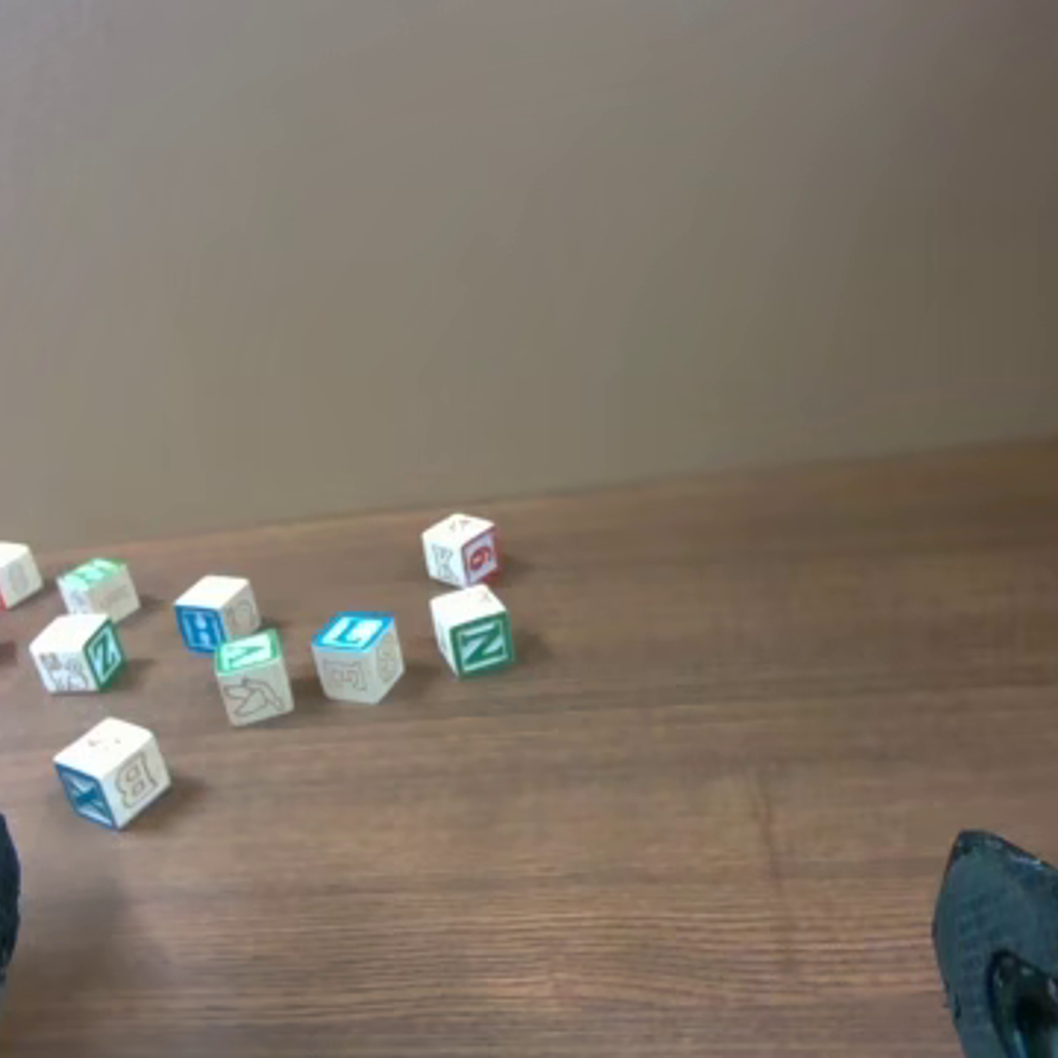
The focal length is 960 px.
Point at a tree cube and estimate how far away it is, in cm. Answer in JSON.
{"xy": [471, 615], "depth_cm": 45.1}
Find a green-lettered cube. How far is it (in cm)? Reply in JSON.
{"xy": [248, 659], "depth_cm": 44.3}
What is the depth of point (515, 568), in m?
0.546
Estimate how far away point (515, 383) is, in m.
0.607
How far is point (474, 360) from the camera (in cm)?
60.1
